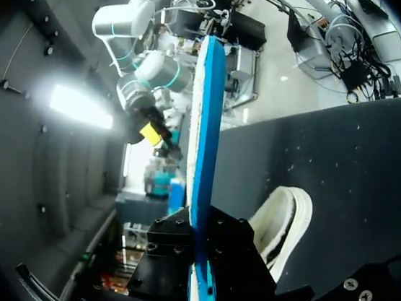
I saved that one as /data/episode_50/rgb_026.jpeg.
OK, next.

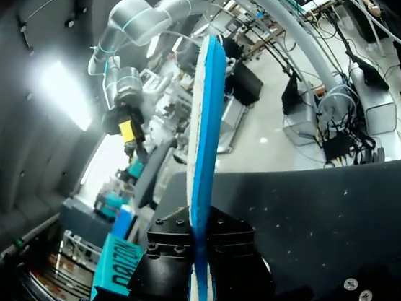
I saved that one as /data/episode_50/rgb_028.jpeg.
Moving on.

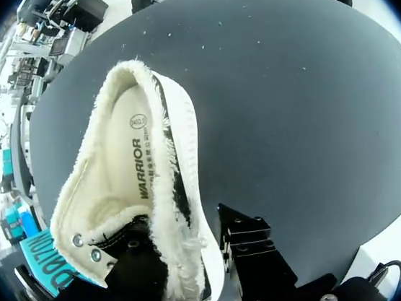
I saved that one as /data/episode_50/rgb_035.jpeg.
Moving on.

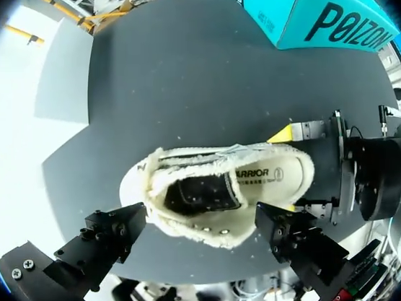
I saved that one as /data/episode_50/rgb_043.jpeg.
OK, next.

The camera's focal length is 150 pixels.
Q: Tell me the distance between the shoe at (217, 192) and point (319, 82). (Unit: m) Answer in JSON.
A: {"result_m": 0.24}
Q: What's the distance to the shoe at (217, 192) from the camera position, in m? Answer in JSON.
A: {"result_m": 0.15}
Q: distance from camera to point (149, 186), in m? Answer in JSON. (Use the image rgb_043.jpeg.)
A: {"result_m": 0.15}
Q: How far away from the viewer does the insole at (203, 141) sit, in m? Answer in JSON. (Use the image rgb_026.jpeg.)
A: {"result_m": 0.07}
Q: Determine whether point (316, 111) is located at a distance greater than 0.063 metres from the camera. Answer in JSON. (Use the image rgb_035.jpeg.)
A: {"result": true}
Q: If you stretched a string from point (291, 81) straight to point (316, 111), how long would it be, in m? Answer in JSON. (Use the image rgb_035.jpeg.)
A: {"result_m": 0.03}
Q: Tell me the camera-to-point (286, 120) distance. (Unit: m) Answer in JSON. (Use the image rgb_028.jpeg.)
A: {"result_m": 0.86}
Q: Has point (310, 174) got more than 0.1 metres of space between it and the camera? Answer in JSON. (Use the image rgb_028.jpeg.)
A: {"result": true}
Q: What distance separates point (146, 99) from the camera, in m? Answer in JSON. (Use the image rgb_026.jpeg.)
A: {"result_m": 0.36}
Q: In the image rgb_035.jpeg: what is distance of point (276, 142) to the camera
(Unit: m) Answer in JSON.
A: {"result_m": 0.11}
